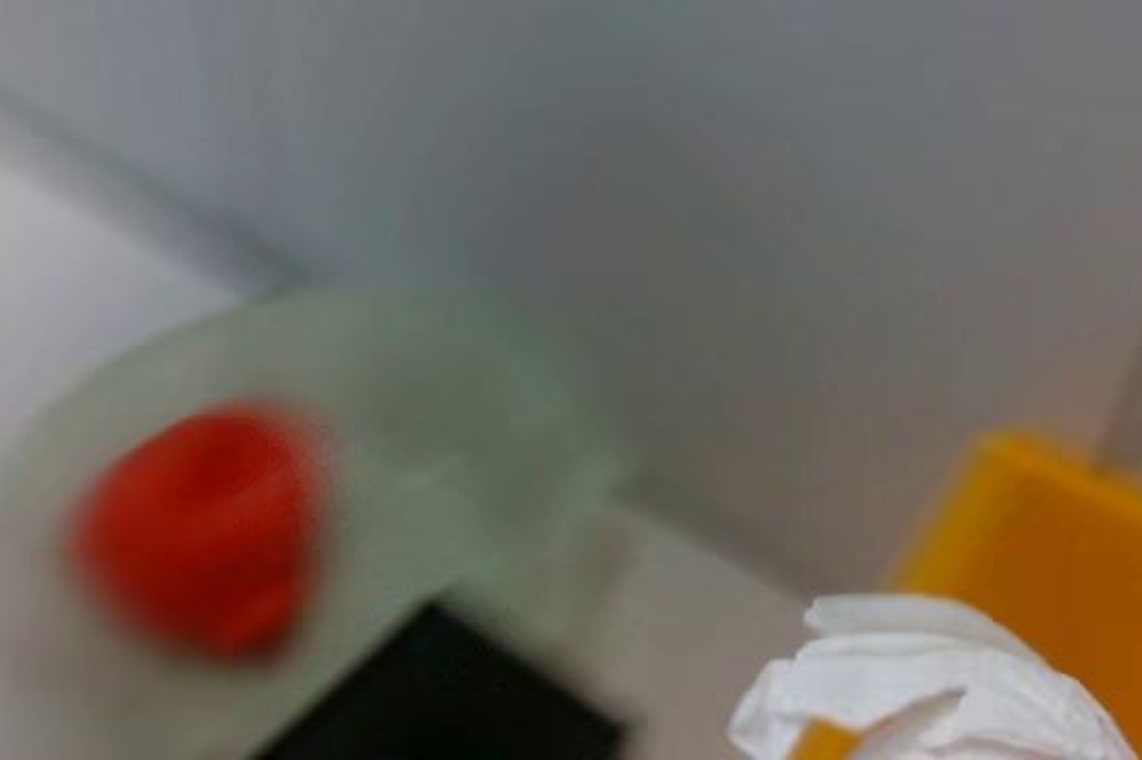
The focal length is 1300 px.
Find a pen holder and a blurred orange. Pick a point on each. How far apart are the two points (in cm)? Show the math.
Pen holder: pixel (443, 696), depth ≈ 32.5 cm
Blurred orange: pixel (199, 525), depth ≈ 43.6 cm
Offset in the image plane ≈ 10.1 cm
Depth offset = 43.6 − 32.5 = 11.1 cm
Straight-line distance = √(offset in the image plane² + depth offset²) = √(10.1² + 11.1²) = 15.0 cm
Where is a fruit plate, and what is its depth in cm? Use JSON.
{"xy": [497, 415], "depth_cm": 53.1}
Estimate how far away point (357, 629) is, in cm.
47.6
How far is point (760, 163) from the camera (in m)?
0.41
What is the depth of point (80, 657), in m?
0.46
